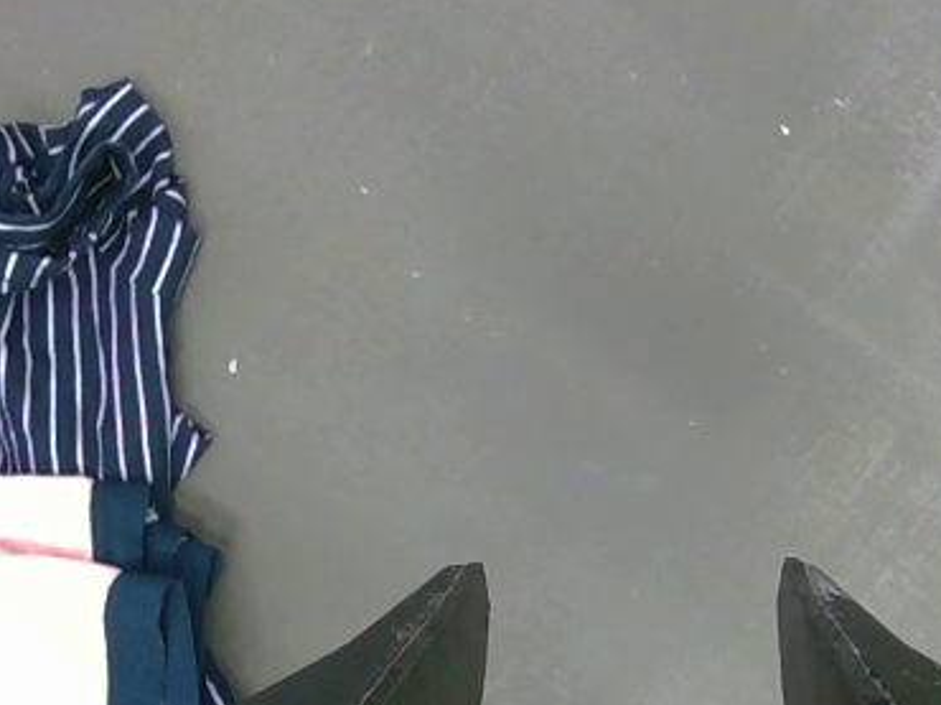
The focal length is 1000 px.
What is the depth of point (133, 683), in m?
0.265
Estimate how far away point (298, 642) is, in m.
0.290
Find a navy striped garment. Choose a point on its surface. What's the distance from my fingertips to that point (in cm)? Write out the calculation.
Where the fingertips would meet: pixel (627, 590), depth ≈ 14.9 cm
Navy striped garment: pixel (52, 237), depth ≈ 25.2 cm
Ahead = object depth − fingertip depth = 25.2 − 14.9 = 10.3 cm
Right of the fingertips ≈ -14.7 cm
Down from the fingertips ≈ -7.7 cm
Total distance = √(ahead² + right² + down²) = √(10.3² + (-14.7)² + (-7.7)²) = 19.5 cm
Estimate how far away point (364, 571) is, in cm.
28.7
